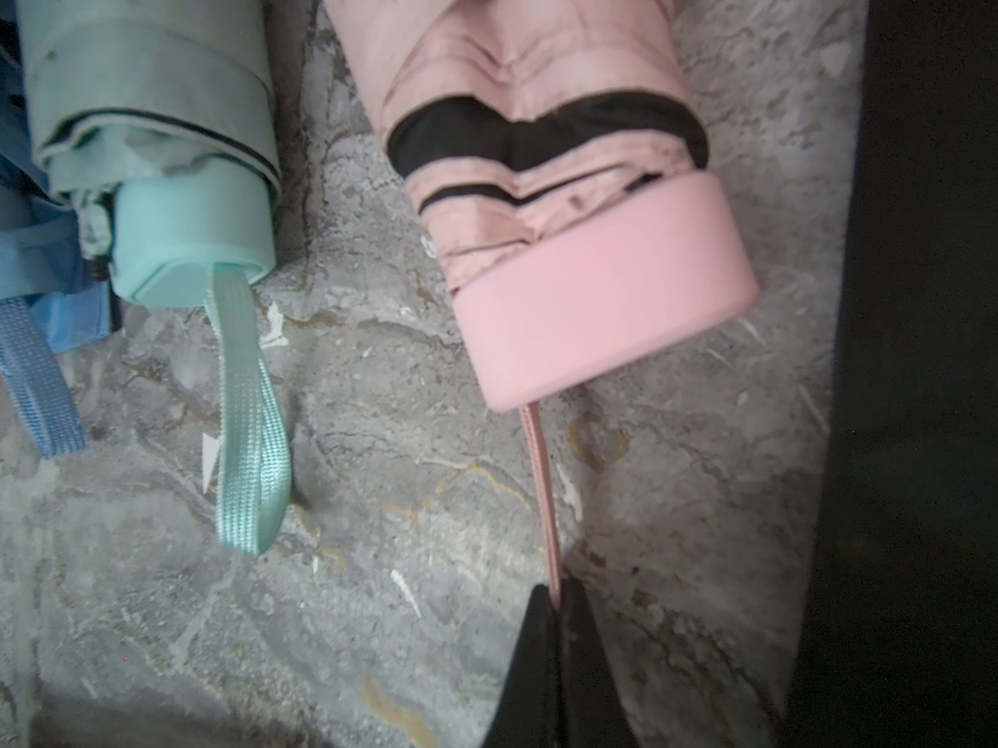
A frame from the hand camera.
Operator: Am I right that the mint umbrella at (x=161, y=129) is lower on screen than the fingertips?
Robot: no
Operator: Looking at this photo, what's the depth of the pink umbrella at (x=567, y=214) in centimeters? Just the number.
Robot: 6.9
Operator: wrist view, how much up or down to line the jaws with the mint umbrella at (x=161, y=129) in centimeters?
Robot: up by 9.1
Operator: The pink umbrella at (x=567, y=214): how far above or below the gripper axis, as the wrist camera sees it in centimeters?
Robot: up by 7.8
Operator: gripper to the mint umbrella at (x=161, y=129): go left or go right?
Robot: left
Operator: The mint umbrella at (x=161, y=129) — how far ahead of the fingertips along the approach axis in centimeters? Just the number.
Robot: 4.5
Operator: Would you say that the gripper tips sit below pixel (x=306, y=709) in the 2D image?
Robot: no
